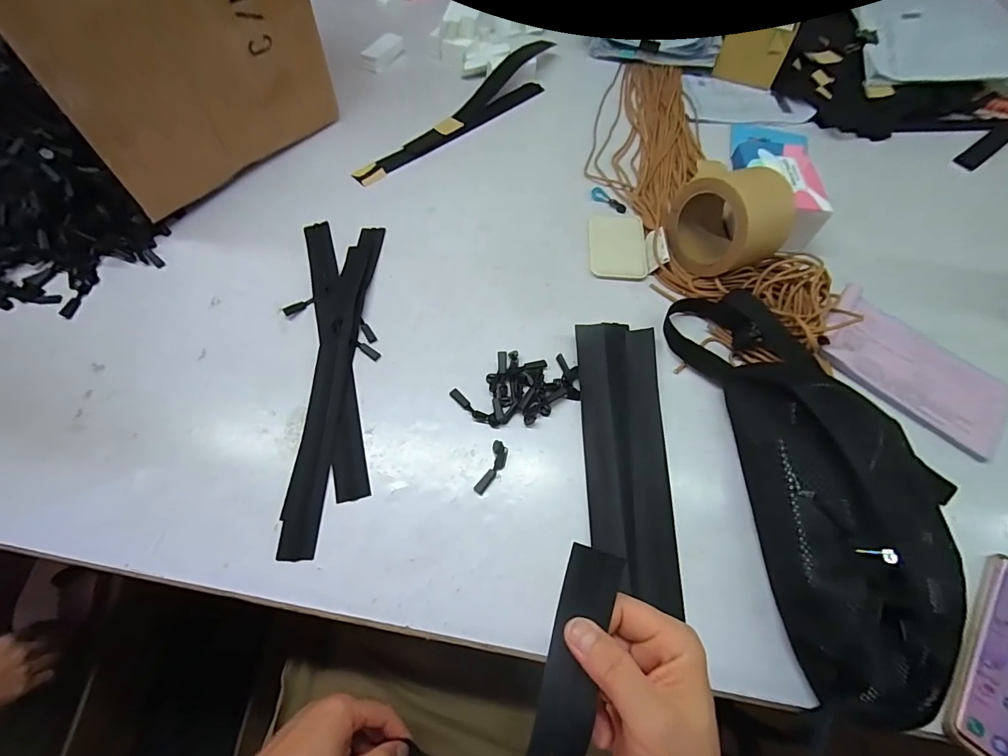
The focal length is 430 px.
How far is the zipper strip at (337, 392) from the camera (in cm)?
45.0
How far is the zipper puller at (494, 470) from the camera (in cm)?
40.5
